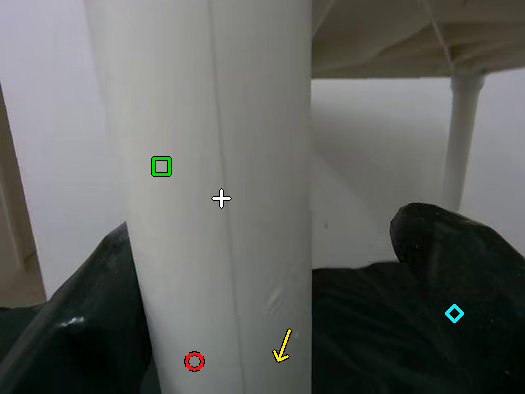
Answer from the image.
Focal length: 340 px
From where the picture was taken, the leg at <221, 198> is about 2 in away.
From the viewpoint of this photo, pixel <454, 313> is 3 in away.
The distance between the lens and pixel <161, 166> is 2 in.
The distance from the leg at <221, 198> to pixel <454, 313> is 2 in.
